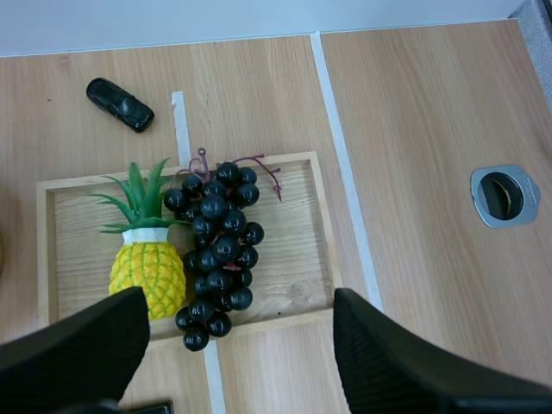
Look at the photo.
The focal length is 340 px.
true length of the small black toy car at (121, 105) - 7 centimetres
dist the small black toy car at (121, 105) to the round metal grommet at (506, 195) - 42 centimetres
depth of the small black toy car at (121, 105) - 33 centimetres
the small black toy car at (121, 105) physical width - 3 centimetres
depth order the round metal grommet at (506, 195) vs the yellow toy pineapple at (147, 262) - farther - The round metal grommet
